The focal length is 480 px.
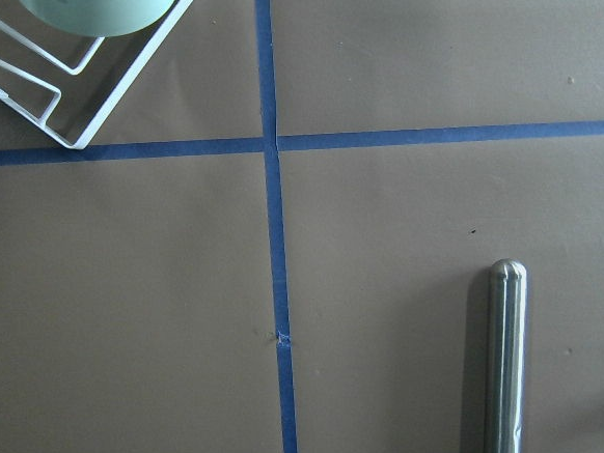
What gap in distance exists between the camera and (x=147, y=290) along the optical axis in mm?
325

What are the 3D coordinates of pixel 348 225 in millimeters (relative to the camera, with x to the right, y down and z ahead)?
(31, -1, 328)

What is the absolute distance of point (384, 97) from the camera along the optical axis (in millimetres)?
321

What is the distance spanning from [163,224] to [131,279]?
0.141 ft

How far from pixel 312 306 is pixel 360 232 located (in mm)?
60

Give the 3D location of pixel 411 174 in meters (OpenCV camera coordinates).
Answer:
(0.074, -0.035, 0.327)

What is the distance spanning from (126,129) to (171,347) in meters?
0.149

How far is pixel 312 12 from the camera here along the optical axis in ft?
1.030

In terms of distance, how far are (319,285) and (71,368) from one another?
0.177 m

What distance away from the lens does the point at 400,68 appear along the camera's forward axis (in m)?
0.320

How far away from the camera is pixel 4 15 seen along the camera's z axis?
30.5cm

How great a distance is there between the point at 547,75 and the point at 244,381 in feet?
0.967

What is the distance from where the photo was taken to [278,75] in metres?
0.316

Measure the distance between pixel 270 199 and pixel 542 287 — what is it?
0.663ft

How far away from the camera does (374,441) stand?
34.3cm

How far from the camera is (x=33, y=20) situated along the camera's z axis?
0.306 m

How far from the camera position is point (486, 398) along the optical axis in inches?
13.32

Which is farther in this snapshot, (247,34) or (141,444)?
(141,444)

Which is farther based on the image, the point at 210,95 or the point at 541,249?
the point at 541,249

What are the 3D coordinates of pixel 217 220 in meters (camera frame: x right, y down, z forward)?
(-0.056, -0.004, 0.323)
